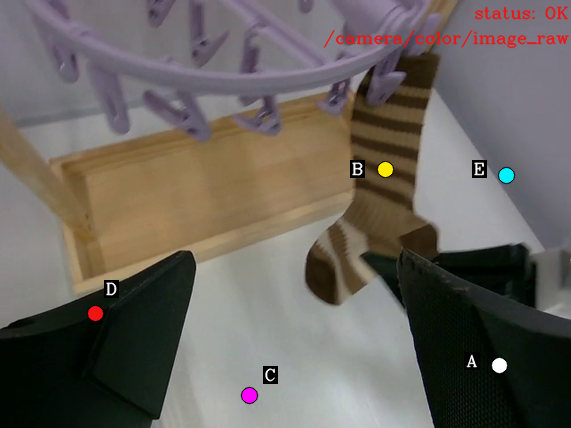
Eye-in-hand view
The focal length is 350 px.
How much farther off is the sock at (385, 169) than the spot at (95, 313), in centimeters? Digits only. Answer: 23.6
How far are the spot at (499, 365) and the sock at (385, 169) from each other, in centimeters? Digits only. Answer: 25.8
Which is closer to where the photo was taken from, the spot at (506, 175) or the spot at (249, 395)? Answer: spot at (249, 395)
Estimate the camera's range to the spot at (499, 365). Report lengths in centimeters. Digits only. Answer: 7.4
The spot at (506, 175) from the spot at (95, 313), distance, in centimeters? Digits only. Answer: 83.6
